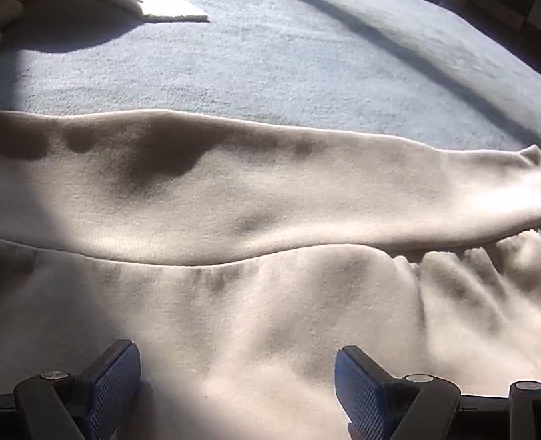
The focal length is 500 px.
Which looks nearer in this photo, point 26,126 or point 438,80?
point 26,126

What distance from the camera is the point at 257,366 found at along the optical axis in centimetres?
17.9

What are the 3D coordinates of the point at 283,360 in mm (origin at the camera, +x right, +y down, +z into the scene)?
(5, 53, 183)

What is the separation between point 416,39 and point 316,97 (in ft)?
1.329

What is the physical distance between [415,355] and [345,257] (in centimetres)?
5.5

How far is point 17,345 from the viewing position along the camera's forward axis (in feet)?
0.499

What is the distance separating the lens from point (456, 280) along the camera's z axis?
253mm

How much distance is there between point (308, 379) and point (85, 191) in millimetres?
129

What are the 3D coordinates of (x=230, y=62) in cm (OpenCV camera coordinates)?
(-3.6, -14.5, 44.5)

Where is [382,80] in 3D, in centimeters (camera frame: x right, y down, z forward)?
(12.6, -15.6, 53.6)

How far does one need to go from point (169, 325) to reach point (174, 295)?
1.5 centimetres

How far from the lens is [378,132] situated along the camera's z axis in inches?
16.58

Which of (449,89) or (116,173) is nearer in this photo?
(116,173)

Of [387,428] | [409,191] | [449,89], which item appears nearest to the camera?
[387,428]

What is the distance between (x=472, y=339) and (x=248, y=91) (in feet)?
0.880

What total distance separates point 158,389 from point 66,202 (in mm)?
98

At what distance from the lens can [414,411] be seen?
0.283 feet

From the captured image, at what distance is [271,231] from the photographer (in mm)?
232

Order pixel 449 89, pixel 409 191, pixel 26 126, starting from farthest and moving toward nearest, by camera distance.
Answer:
pixel 449 89, pixel 409 191, pixel 26 126

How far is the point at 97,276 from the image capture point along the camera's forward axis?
18.4 cm

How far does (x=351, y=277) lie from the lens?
0.221 metres

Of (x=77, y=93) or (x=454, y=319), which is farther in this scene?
(x=77, y=93)

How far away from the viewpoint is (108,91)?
1.133 ft
